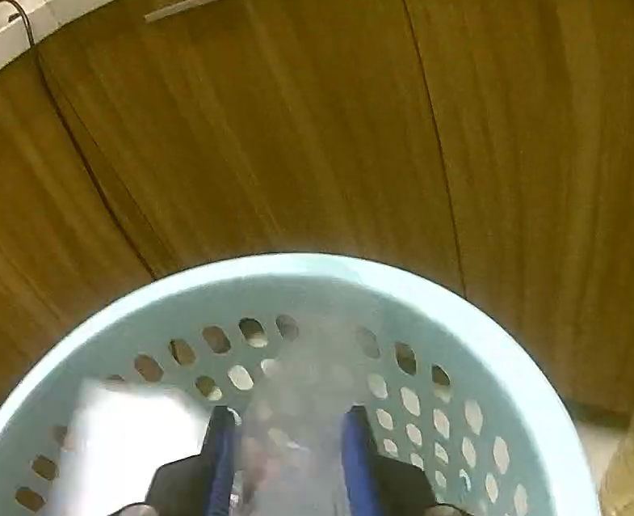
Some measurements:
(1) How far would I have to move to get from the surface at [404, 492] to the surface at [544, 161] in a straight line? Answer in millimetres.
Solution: 432 millimeters
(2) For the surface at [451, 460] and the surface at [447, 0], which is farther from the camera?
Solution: The surface at [447, 0]
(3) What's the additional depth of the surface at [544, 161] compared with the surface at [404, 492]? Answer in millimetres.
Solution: 355 millimeters
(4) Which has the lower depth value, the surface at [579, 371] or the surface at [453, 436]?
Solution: The surface at [453, 436]
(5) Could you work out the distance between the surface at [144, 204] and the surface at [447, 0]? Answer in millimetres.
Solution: 614 millimeters
